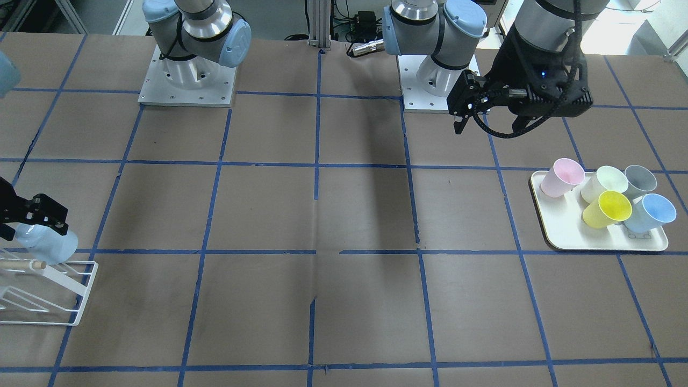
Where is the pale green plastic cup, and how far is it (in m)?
(609, 178), 0.923 m
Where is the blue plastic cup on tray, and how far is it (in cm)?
(648, 215), 86.0 cm
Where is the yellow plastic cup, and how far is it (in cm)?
(611, 206), 89.3 cm
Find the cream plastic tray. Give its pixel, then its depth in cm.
(563, 226), 91.1 cm
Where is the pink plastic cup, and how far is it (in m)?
(565, 173), 0.940 m
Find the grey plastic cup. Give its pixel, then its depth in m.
(641, 181), 0.926 m
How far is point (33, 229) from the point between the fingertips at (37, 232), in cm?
2.1
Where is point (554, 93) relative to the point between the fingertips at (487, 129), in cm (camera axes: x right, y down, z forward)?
0.2, -0.4, -18.1
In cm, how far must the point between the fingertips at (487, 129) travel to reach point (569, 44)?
18.5
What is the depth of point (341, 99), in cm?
109.1
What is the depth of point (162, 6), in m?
0.883
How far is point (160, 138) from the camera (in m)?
0.990
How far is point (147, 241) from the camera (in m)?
0.847
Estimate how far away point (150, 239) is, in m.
0.852
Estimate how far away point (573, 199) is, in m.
0.950
